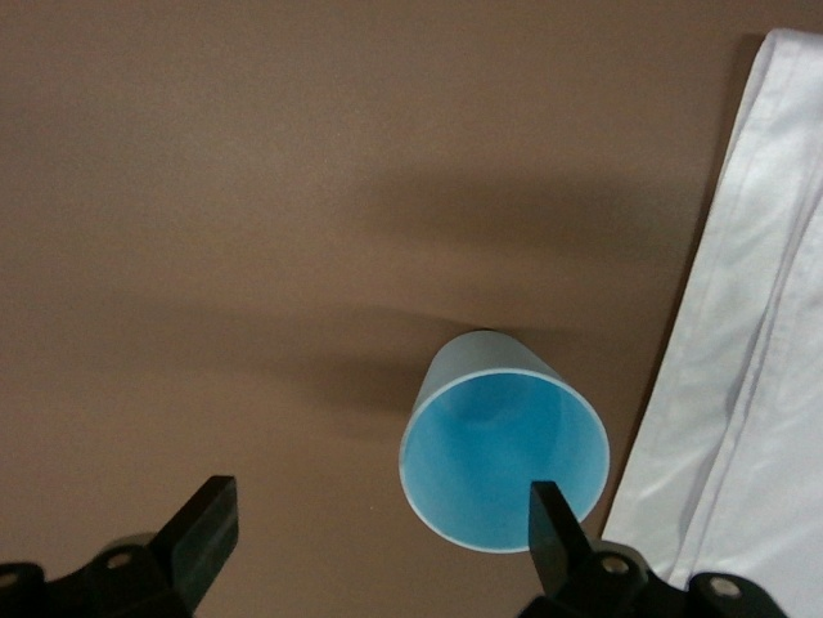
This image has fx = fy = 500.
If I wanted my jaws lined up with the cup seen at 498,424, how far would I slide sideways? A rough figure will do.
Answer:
5 centimeters right
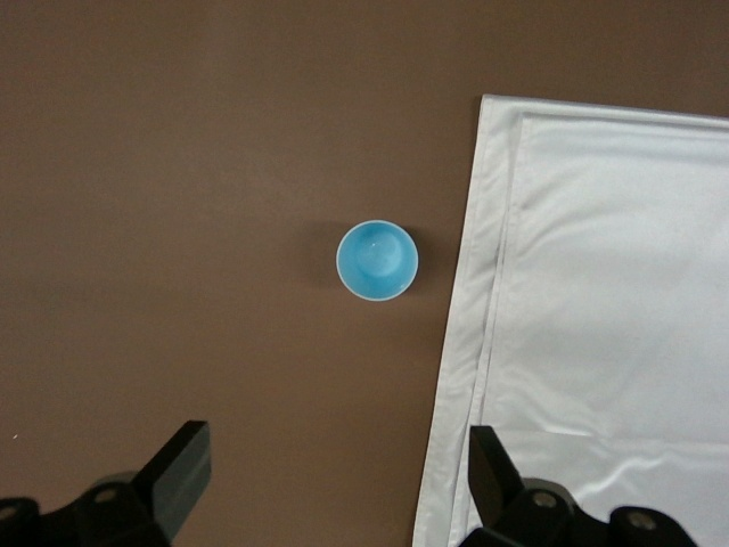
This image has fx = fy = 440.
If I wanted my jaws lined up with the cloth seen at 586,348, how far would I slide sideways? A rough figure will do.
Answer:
26 centimeters right
